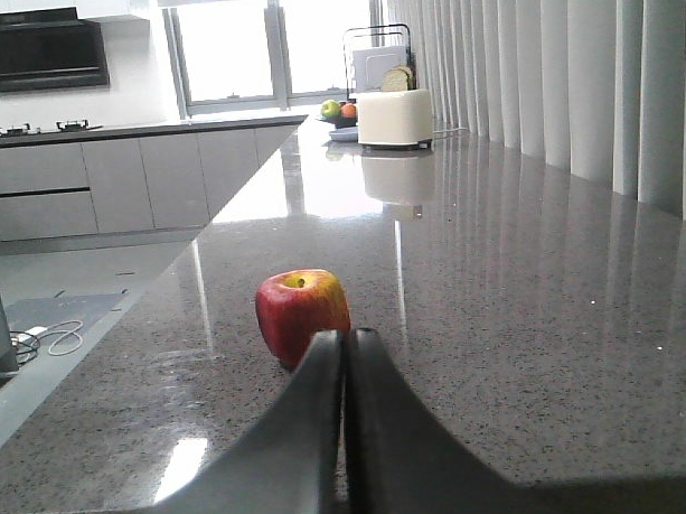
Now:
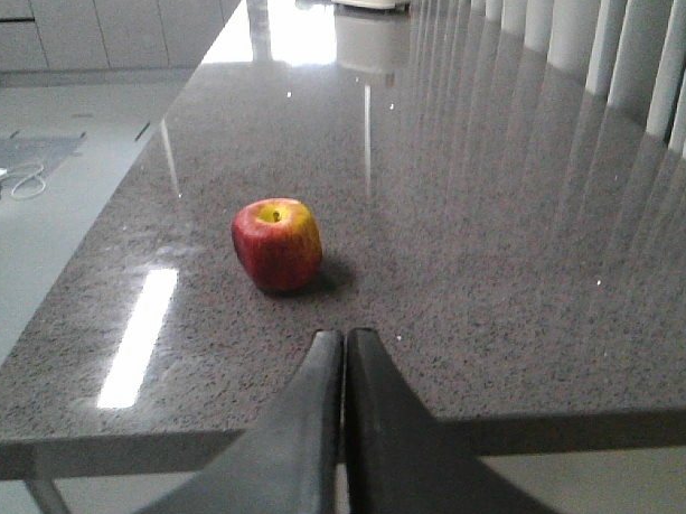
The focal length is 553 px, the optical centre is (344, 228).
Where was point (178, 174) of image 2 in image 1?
[207, 276]
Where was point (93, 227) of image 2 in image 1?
[117, 323]
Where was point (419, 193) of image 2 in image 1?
[451, 278]
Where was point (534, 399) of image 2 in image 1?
[604, 463]
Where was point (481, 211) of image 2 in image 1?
[519, 291]
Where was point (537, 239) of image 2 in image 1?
[584, 312]
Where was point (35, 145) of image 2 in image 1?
[79, 302]
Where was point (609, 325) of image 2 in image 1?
[679, 386]
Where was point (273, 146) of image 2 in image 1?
[302, 249]
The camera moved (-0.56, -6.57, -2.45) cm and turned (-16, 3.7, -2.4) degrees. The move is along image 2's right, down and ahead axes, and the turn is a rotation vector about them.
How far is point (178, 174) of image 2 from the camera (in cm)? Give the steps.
Match in image 1: (207, 276)
Lens distortion: small
Without the rotation = (207, 276) rotated by (16, -3.7, 2.4) degrees = (167, 113)
Shift in y = 113 − 174 = -61 px
Pixels from centre = 113 − 228 = -115 px
Depth = (focal length × move down − pixels from centre × move ahead) / shift = (553 × (-6.57) − (-115) × (-2.45)) / (-61) = (-3633.21 − 281.75) / (-61) = -3914.96 / (-61) = 64.2 cm
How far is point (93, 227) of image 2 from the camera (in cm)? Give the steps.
Match in image 1: (117, 323)
Lens distortion: small
Without the rotation = (117, 323) rotated by (16, -3.7, 2.4) degrees = (75, 157)
Shift in y = 157 − 227 = -70 px
Pixels from centre = 157 − 228 = -71 px
Depth = (focal length × move down − pixels from centre × move ahead) / shift = (553 × (-6.57) − (-71) × (-2.45)) / (-70) = (-3633.21 − 173.95) / (-70) = -3807.16 / (-70) = 54.4 cm
